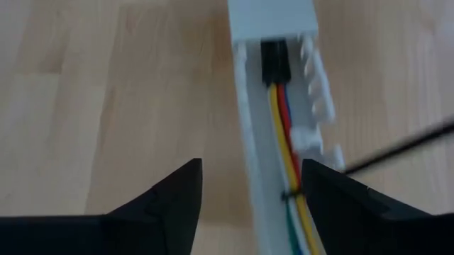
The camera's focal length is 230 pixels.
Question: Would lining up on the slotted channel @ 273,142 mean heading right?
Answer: Yes.

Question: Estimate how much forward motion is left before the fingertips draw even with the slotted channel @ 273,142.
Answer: Roughly 2 inches.

